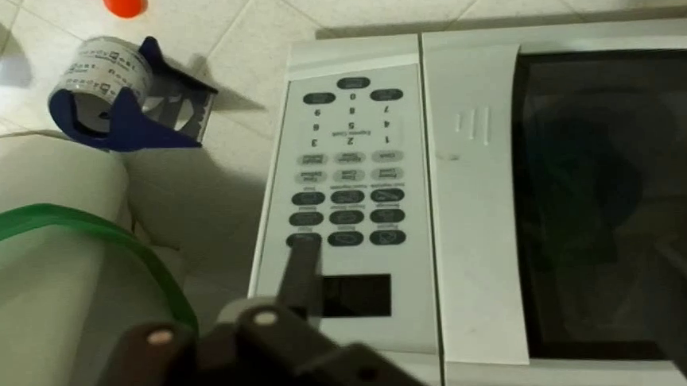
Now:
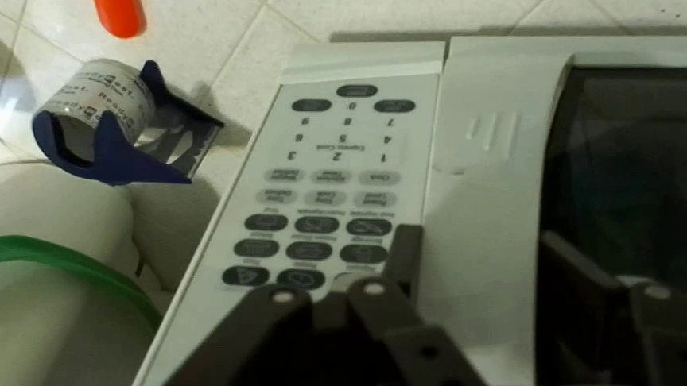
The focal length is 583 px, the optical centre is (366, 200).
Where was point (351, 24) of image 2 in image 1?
[337, 1]
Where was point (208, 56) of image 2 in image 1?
[205, 31]
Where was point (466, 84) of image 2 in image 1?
[444, 55]
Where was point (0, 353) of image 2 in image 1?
[45, 308]
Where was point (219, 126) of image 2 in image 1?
[214, 93]
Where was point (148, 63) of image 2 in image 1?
[147, 39]
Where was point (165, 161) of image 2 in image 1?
[174, 128]
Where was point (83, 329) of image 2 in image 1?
[105, 282]
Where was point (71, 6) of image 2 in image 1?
out of view
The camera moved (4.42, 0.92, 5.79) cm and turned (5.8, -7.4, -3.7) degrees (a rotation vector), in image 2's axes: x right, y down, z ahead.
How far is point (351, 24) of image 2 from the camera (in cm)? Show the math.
Same point in image 1: (337, 1)
Lens distortion: small
With the camera's turn undone = (337, 1) rotated by (-5.8, 7.4, 3.7) degrees = (423, 65)
Disparity in x = 423 − 351 = 72 px
Pixels from centre = 423 − 366 = 57 px
Depth = (focal length × move right − pixels from centre × move ahead) / disparity = (583 × 4.42 − 57 × 5.79) / 72 = (2576.86 − 330.03) / 72 = 2246.83 / 72 = 31.2 cm
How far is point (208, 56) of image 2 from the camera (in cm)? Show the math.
Same point in image 1: (205, 31)
Lens distortion: small
With the camera's turn undone = (205, 31) rotated by (-5.8, 7.4, 3.7) degrees = (295, 90)
Disparity in x = 295 − 208 = 87 px
Pixels from centre = 295 − 366 = -71 px
Depth = (focal length × move right − pixels from centre × move ahead) / disparity = (583 × 4.42 − (-71) × 5.79) / 87 = (2576.86 − (-411.09)) / 87 = 2987.95 / 87 = 34.3 cm
